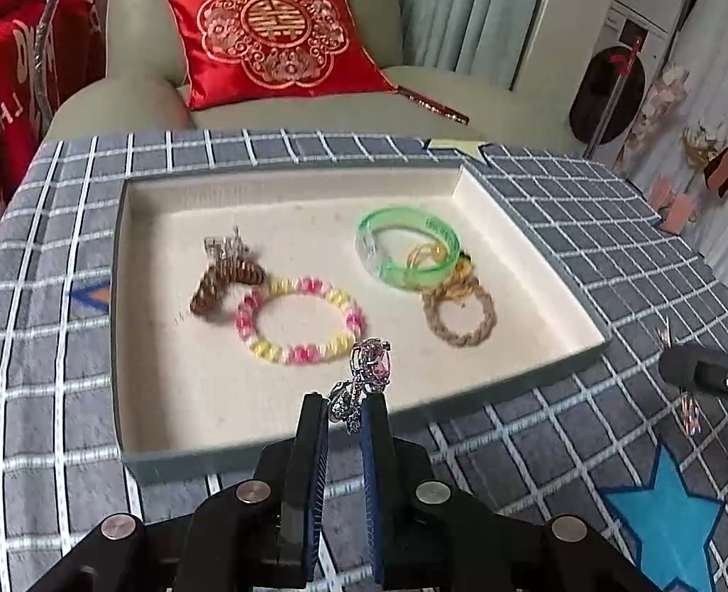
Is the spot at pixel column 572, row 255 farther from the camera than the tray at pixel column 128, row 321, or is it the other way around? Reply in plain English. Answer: My answer is the spot at pixel column 572, row 255.
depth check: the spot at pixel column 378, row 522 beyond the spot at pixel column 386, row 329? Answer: No
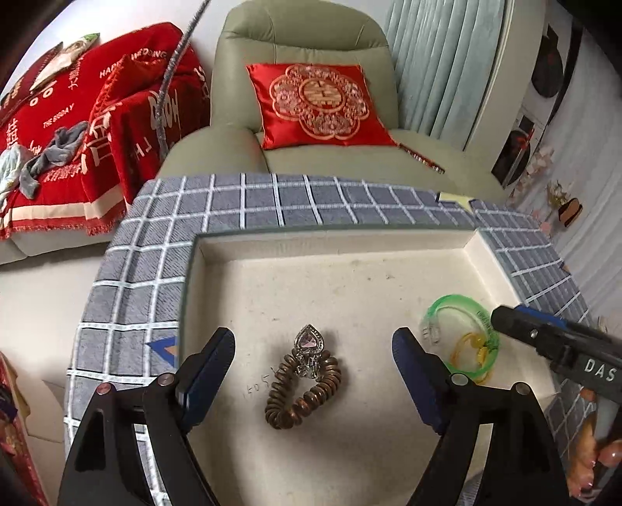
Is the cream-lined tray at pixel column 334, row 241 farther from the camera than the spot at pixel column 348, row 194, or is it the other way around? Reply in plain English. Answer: My answer is the spot at pixel column 348, row 194.
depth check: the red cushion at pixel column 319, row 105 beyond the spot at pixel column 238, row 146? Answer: Yes
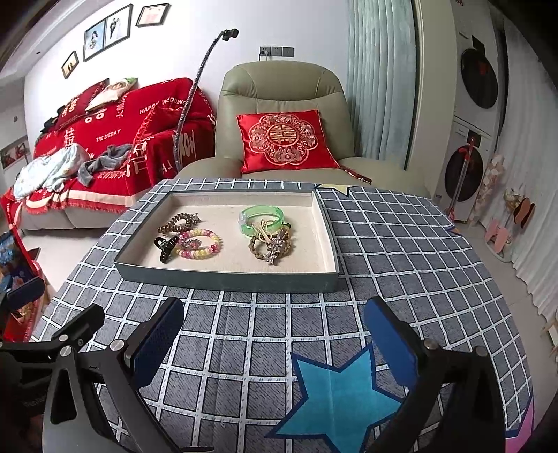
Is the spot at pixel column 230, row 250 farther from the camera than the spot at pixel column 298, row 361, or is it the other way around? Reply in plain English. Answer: My answer is the spot at pixel column 230, row 250.
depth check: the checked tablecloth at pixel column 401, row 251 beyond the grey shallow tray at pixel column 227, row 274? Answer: Yes
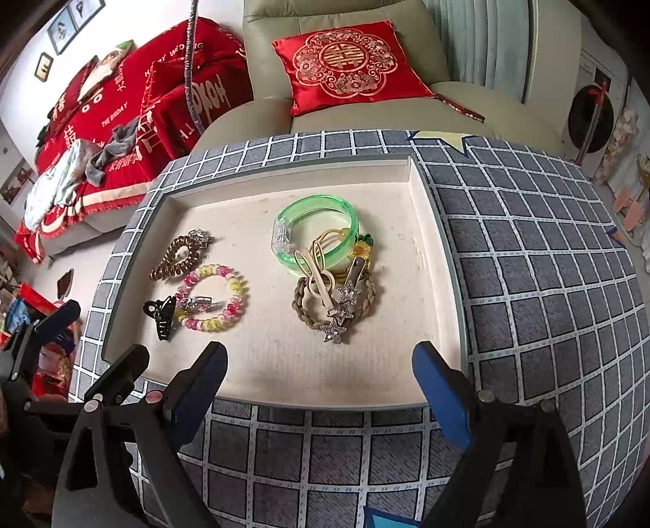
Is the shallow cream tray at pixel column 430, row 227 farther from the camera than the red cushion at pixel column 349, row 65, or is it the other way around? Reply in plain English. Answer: My answer is the red cushion.
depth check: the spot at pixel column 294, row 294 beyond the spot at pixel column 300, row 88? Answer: No
